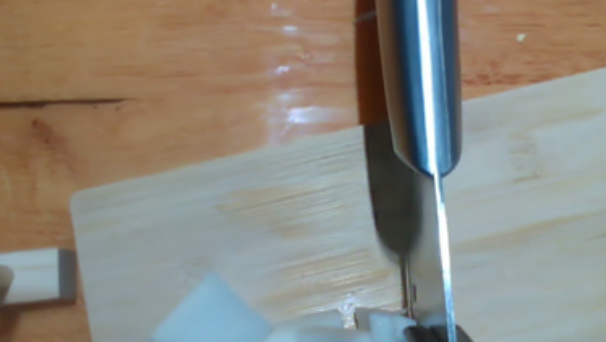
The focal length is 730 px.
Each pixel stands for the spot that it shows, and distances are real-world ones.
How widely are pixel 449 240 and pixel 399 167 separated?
0.034 metres

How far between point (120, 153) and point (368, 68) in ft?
0.360

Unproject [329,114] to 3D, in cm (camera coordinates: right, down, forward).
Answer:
(1.1, -2.4, 30.6)

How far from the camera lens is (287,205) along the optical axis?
282 mm

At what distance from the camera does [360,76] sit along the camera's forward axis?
30.9cm

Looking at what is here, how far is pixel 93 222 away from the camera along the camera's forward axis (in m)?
0.282

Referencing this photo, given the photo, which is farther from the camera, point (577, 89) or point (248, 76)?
point (248, 76)

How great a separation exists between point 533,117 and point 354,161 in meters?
0.072

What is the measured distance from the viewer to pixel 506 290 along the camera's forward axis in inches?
10.79

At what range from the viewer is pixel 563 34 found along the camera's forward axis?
31.0 centimetres

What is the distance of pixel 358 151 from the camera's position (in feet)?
0.936

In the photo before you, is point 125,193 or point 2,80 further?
point 2,80

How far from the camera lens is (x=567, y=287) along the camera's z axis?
27.4 centimetres

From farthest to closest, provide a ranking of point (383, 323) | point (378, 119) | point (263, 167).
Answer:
point (378, 119) → point (263, 167) → point (383, 323)

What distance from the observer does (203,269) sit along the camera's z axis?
10.94 inches

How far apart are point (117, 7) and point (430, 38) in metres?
0.178

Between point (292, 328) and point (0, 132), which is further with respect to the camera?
point (0, 132)

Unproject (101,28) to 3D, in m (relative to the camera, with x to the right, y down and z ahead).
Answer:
(-0.086, -0.061, 0.316)

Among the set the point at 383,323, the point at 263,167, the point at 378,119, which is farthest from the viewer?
the point at 378,119

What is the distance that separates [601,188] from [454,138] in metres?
0.120

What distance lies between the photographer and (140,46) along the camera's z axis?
12.36 inches

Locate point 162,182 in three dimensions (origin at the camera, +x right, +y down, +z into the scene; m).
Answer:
(-0.054, 0.004, 0.284)

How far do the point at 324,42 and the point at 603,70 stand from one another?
0.112m
